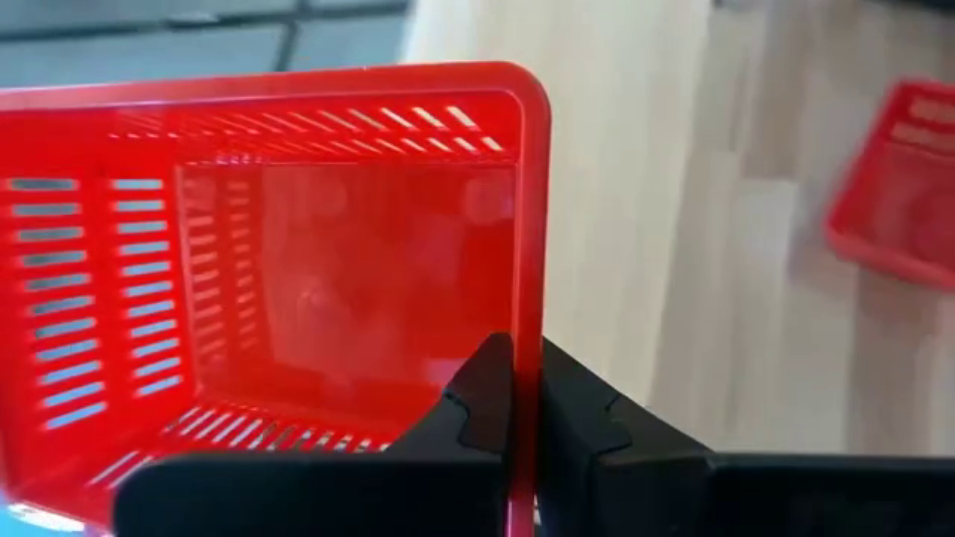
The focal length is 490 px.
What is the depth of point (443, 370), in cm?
17.8
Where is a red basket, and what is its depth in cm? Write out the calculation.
Pixel: (890, 224)
Opposite edges: (890, 96), (890, 272)
Apparent span = 272 − 96 = 176 px
Real span ≈ 11.6 cm
Depth = focal length × real span / apparent span = 490 × 11.6 / 176 = 32.3 cm
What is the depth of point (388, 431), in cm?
18.3
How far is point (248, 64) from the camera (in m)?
1.906
